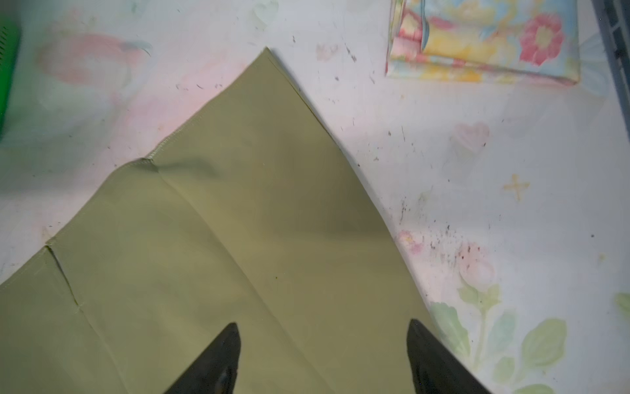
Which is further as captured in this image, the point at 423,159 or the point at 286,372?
the point at 423,159

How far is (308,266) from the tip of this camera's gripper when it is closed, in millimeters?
143

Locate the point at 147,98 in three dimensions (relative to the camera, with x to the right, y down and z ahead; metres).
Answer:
(-0.226, -0.131, 0.291)

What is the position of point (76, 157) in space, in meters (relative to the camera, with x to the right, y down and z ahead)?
(-0.313, -0.058, 0.286)

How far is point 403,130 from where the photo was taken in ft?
0.83

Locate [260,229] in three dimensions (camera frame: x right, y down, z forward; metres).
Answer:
(-0.066, 0.026, 0.247)

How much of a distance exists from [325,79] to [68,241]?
0.36 m

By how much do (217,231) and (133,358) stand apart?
15.2cm

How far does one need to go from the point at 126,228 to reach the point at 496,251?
410 mm

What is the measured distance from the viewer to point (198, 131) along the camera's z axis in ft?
0.90

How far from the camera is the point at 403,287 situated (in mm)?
226

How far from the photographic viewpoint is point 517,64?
0.23 m

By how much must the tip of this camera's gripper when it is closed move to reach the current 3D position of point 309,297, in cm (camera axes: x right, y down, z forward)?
(-1.0, 4.0, 13.7)

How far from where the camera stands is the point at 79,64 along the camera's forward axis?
0.31m

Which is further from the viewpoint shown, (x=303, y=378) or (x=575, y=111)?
(x=575, y=111)

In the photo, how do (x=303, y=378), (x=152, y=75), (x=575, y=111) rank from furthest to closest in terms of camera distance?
(x=152, y=75)
(x=575, y=111)
(x=303, y=378)

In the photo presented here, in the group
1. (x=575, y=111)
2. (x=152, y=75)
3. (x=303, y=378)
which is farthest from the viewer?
(x=152, y=75)

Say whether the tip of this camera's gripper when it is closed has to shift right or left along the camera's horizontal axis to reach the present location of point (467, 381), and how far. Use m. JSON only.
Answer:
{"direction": "right", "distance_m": 0.044}

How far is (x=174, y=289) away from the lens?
0.803ft

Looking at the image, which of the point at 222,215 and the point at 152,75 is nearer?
the point at 222,215

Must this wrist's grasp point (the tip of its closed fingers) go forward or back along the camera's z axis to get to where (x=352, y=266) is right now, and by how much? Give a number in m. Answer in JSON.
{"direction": "forward", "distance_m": 0.139}

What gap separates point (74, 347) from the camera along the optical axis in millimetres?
246

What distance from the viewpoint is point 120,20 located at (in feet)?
1.04

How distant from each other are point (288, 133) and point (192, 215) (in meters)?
0.14

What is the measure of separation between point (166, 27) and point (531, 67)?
1.478 ft

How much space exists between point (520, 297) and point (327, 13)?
373 millimetres

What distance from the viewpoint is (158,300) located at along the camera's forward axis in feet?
0.80
